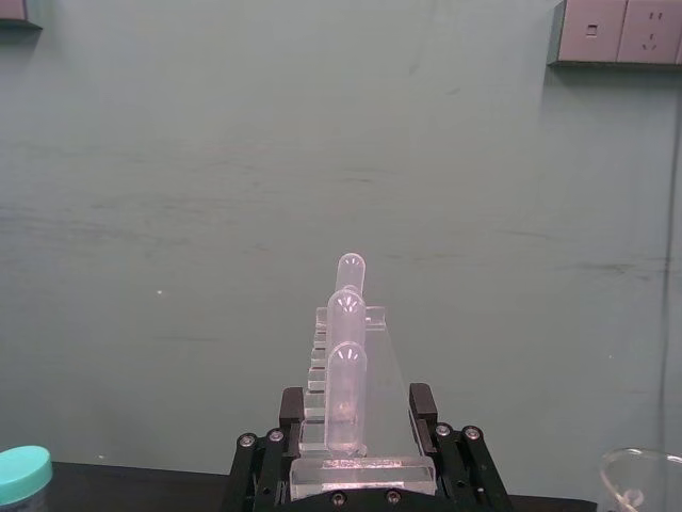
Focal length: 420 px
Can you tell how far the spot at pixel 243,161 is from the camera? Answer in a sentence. The spot at pixel 243,161 sits about 69.1 cm away.
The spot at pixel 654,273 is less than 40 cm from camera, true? no
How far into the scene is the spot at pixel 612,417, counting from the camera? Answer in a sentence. It's roughly 77.5 cm from the lens.
